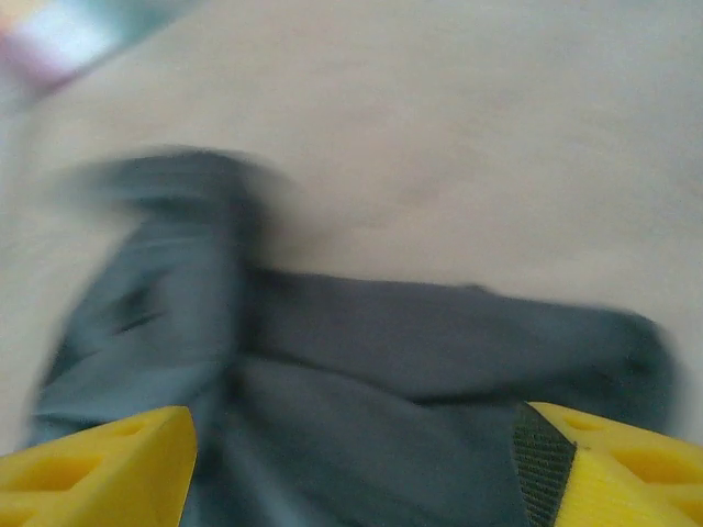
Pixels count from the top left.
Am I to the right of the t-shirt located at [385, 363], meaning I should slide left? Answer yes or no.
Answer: No
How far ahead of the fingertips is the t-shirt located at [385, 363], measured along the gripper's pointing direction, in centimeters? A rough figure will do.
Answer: Roughly 13 centimeters ahead of the tips.
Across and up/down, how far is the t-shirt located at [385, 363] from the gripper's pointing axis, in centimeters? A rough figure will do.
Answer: Move 2 centimeters right and 9 centimeters down.
